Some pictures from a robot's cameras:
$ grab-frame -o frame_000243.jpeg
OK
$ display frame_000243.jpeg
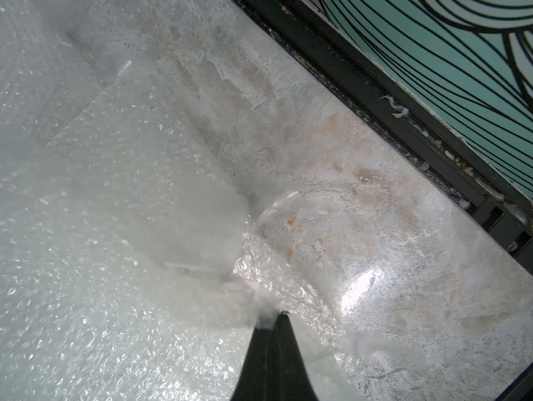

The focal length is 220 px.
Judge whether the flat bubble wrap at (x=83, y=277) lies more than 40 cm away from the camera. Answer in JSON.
{"estimate": false}
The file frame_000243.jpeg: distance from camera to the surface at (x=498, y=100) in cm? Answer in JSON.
{"estimate_cm": 16.0}
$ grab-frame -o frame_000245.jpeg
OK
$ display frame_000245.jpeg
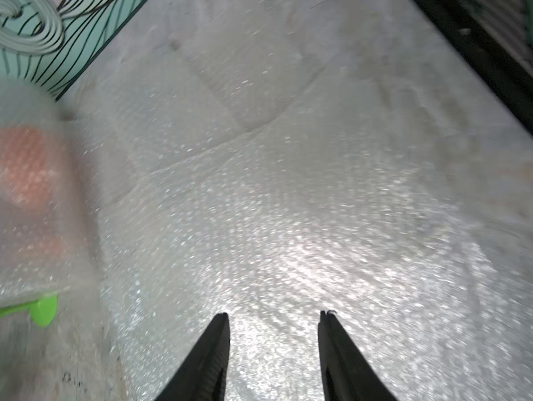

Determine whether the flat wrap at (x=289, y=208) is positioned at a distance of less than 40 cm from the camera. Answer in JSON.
{"estimate": true}
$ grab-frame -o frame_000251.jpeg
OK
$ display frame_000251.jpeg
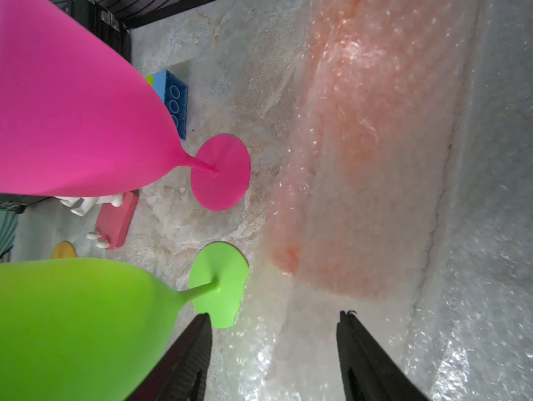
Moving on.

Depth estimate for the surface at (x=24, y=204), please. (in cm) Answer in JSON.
{"estimate_cm": 36.3}
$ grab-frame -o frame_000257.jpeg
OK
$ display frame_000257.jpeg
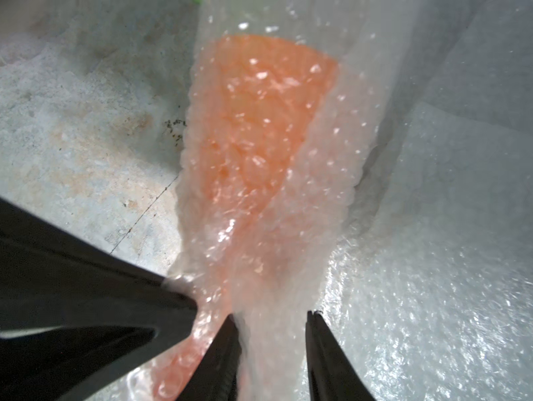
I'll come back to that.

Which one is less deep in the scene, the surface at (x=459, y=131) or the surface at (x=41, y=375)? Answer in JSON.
{"estimate": "surface at (x=41, y=375)"}
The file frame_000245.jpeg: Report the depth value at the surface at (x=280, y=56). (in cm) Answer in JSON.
{"estimate_cm": 26.7}
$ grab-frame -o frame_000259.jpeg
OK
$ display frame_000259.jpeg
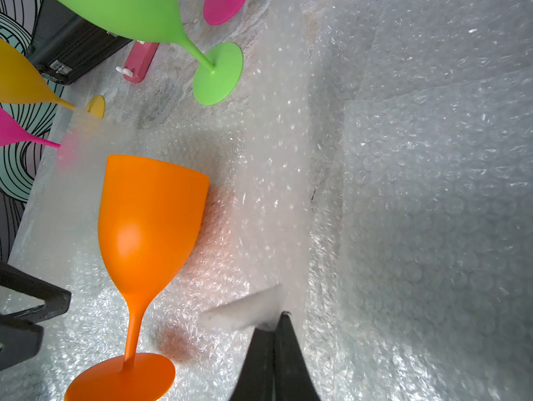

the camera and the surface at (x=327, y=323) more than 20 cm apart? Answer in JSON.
{"estimate": false}
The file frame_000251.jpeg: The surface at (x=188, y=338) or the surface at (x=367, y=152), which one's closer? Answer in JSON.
{"estimate": "surface at (x=188, y=338)"}
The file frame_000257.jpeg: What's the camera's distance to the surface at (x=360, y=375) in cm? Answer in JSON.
{"estimate_cm": 17.0}
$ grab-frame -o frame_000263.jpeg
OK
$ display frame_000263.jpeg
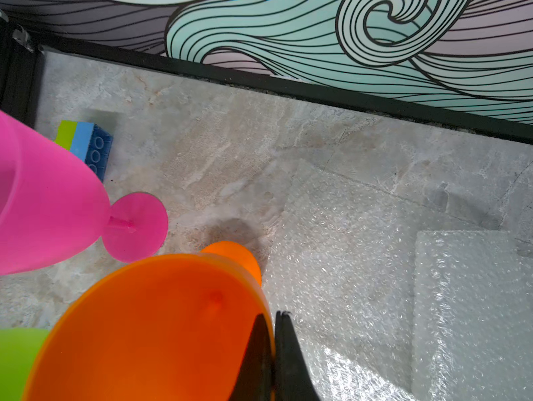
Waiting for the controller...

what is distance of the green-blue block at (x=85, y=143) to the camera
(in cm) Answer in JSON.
{"estimate_cm": 24.5}
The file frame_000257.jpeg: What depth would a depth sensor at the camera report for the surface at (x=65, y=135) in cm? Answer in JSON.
{"estimate_cm": 17.9}
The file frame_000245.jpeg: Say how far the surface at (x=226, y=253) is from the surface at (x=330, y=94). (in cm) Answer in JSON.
{"estimate_cm": 20.3}
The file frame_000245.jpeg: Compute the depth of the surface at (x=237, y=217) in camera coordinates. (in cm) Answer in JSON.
{"estimate_cm": 26.5}
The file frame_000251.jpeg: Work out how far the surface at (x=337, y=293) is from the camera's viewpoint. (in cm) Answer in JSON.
{"estimate_cm": 16.8}
